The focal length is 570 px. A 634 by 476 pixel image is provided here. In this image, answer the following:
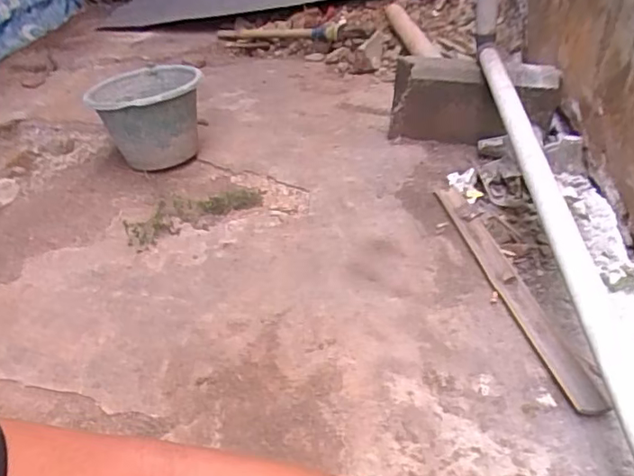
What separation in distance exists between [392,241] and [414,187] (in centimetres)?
21.8

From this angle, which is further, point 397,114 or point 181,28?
point 181,28

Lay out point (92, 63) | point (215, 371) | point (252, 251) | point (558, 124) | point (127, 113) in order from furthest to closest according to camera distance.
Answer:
point (92, 63)
point (558, 124)
point (127, 113)
point (252, 251)
point (215, 371)

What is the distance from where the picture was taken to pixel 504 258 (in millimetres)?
1066

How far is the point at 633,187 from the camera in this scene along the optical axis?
1.00 meters

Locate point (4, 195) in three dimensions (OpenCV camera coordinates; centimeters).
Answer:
(-70.0, -9.6, 124.3)

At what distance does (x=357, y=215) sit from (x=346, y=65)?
2.531ft

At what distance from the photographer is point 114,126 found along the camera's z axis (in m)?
1.27

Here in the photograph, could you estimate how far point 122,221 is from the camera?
1.17 meters

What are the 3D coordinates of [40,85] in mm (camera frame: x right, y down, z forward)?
(-864, -476, 1736)

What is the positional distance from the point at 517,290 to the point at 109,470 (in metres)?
0.86

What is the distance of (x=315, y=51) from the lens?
6.511 ft

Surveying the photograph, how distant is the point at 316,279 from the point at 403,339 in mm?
208

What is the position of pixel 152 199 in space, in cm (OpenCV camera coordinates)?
(-36.5, -8.5, 124.1)

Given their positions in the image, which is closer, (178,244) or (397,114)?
(178,244)

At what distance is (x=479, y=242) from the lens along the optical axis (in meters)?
1.10

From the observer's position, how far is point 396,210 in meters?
1.22

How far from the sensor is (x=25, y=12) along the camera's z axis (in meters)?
2.09

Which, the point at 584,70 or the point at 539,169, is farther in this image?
the point at 584,70

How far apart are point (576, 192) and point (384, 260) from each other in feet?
1.41

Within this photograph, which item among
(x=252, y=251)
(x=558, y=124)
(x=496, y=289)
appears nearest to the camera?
(x=496, y=289)

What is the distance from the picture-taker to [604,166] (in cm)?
112.0

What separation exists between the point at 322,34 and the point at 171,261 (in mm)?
1127
